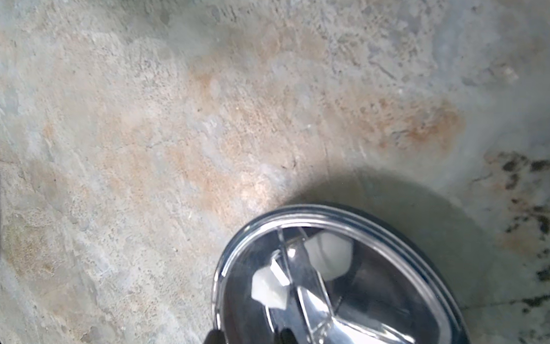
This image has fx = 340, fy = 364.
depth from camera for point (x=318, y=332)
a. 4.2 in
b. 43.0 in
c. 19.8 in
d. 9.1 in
a. 4.2 in
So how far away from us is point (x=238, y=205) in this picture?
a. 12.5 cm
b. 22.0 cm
a. 12.5 cm
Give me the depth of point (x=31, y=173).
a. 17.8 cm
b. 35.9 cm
a. 17.8 cm
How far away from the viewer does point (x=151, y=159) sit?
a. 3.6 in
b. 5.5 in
b. 5.5 in
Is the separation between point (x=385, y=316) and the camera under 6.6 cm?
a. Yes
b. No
b. No
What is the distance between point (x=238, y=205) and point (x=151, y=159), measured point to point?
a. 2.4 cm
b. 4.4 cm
b. 4.4 cm
